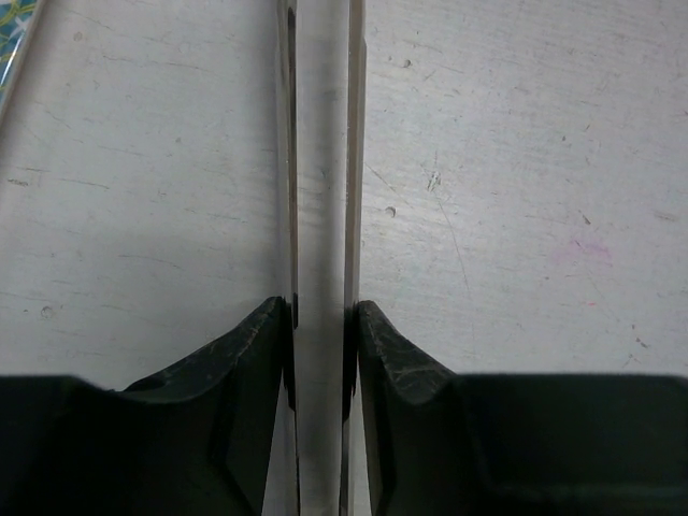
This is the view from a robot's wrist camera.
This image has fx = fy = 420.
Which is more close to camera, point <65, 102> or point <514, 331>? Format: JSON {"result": "point <65, 102>"}
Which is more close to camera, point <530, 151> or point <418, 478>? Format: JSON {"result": "point <418, 478>"}
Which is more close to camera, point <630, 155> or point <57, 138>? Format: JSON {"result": "point <57, 138>"}
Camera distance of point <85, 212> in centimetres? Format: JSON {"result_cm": 14.3}
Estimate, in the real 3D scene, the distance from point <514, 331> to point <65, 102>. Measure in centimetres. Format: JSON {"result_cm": 18.3}
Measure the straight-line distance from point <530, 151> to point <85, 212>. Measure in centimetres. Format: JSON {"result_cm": 16.6}
